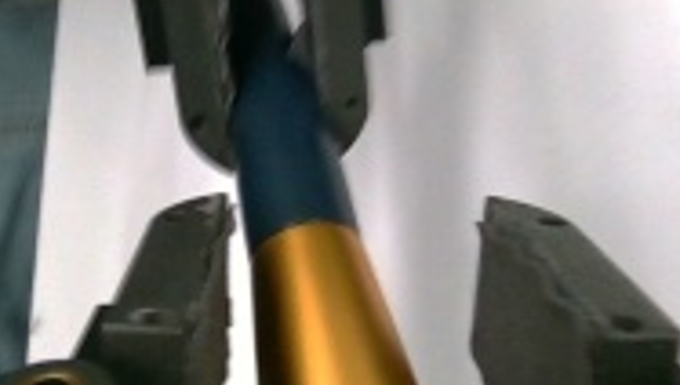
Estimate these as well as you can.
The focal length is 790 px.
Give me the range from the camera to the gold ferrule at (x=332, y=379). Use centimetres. around 8.0 cm
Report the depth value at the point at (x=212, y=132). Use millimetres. around 136 mm
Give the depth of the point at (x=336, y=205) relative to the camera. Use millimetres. around 99 mm
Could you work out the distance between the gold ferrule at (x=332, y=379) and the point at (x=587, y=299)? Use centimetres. around 2.6 cm
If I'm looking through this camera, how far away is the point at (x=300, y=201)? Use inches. around 3.8 in
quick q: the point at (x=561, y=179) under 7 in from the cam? no
